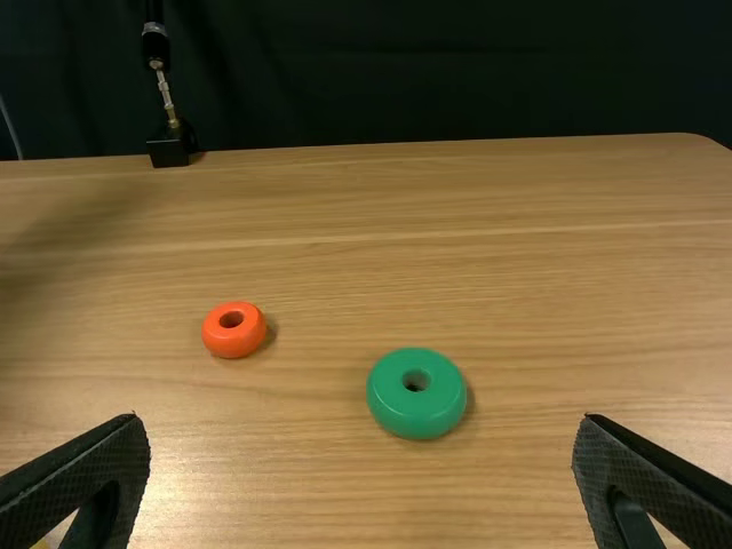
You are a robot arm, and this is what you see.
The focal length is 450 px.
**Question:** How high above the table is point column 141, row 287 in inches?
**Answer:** 0.0 inches.

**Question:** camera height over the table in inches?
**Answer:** 8.9 inches.

